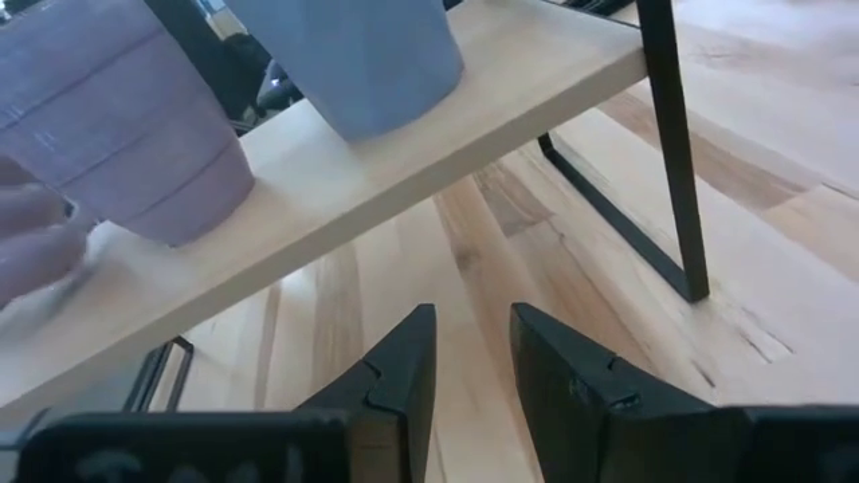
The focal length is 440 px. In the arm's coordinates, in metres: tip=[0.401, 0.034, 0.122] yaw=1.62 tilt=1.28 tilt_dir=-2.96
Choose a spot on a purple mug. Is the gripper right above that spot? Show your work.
Purple mug: pixel (128, 141)
Where the gripper would land: below the picture
Error right in the picture ~ -0.123 m
Error up in the picture ~ 0.094 m
Picture right, in the arm's axes = (cos(yaw), sin(yaw)) = (cos(1.62), sin(1.62)) = (-0.049, 0.999)
Picture up, in the arm's axes = (-sin(yaw), cos(yaw)) = (-0.999, -0.049)
Move = error right * picture right + error up * picture up = -0.123 * (-0.049, 0.999) + 0.094 * (-0.999, -0.049) = (-0.088, -0.127) m
Goal = tip + move = (0.401, 0.034) + (-0.088, -0.127) = (0.313, -0.093) m
Length of the move = sqrt((-0.088)**2 + (-0.127)**2) = 0.155 m
Lined up (within 0.02 m)? 0.155 >= 0.02, so no
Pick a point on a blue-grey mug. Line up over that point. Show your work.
Blue-grey mug: pixel (363, 54)
Where the gripper would land: below the picture
Error right in the picture ~ -0.021 m
Error up in the picture ~ 0.112 m
Picture right, in the arm's axes = (cos(yaw), sin(yaw)) = (cos(1.62), sin(1.62)) = (-0.049, 0.999)
Picture up, in the arm's axes = (-sin(yaw), cos(yaw)) = (-0.999, -0.049)
Move = error right * picture right + error up * picture up = -0.021 * (-0.049, 0.999) + 0.112 * (-0.999, -0.049) = (-0.111, -0.026) m
Goal = tip + move = (0.401, 0.034) + (-0.111, -0.026) = (0.290, 0.008) m
Length of the move = sqrt((-0.111)**2 + (-0.026)**2) = 0.114 m
Lined up before the move (within 0.02 m)? 0.114 >= 0.02, so no
